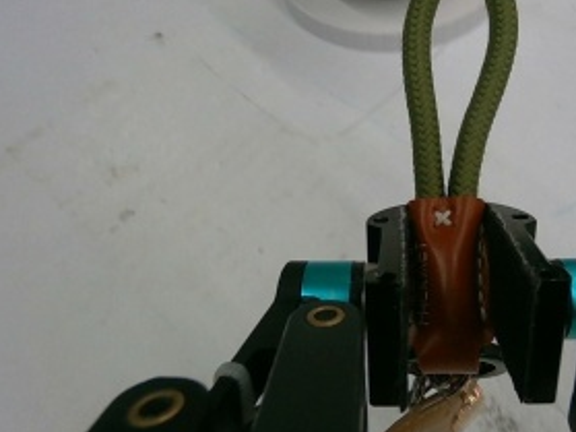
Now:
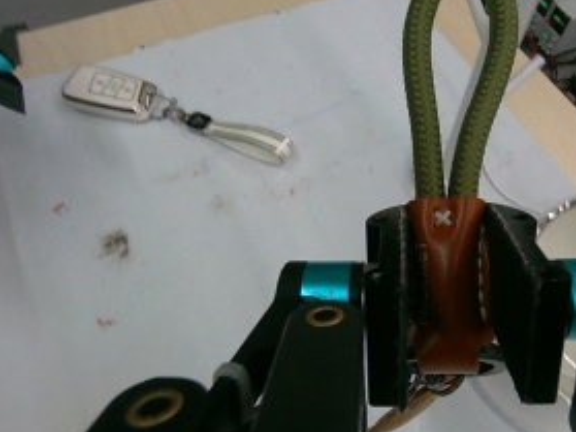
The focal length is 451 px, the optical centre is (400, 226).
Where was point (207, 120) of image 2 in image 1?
out of view
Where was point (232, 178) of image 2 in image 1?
out of view
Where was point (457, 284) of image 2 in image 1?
moved
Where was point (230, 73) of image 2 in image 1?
out of view
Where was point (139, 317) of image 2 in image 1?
out of view
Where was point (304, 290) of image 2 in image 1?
on the gripper
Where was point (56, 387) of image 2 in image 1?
out of view
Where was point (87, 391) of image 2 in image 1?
out of view
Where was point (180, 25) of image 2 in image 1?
out of view
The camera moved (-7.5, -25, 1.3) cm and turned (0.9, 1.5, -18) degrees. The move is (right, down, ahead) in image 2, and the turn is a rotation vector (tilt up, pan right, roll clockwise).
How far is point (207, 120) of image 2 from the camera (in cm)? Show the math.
In image 1: out of view, so can't triangulate
Depth ~ 35.5 cm
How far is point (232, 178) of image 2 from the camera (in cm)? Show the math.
In image 1: out of view, so can't triangulate
Depth ~ 34.5 cm
